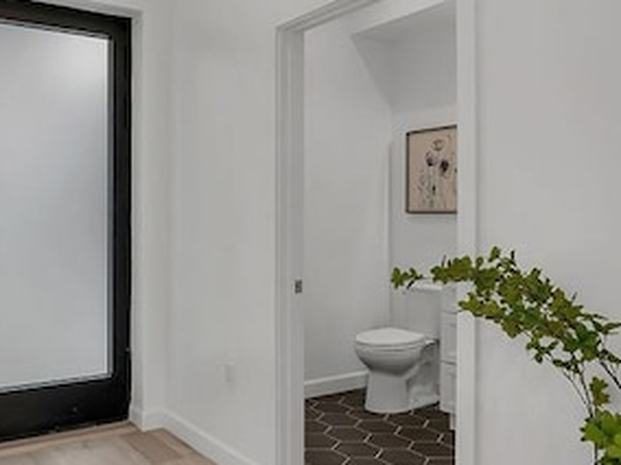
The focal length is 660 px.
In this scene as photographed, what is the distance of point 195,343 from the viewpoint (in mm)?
3425

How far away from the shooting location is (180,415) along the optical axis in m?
3.52

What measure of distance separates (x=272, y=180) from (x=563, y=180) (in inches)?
52.3

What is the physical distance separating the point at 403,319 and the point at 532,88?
304cm

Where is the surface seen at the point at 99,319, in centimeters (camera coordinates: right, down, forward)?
(-120, 50, 362)

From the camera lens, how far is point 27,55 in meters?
3.33

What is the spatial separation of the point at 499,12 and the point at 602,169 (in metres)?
0.55

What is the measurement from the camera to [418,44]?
472 cm

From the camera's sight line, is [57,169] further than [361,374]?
No

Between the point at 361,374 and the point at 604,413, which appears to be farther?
the point at 361,374

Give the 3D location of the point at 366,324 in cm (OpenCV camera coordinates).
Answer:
(36, 64, 475)

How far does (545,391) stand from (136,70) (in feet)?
8.94

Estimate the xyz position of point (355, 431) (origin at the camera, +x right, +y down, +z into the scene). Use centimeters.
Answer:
(23, 111, 379)

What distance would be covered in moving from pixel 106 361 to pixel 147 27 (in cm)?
189

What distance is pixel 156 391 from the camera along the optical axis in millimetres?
3634

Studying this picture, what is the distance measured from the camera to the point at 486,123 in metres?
2.00

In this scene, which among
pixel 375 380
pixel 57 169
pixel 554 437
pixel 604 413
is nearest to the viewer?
pixel 604 413

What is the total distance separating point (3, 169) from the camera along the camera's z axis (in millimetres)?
3262

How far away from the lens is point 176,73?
3.57 meters

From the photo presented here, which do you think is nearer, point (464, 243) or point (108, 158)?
point (464, 243)

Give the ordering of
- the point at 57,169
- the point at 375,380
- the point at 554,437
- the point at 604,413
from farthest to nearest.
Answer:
the point at 375,380, the point at 57,169, the point at 554,437, the point at 604,413

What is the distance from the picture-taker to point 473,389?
2045 mm

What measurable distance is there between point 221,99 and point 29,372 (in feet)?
5.81
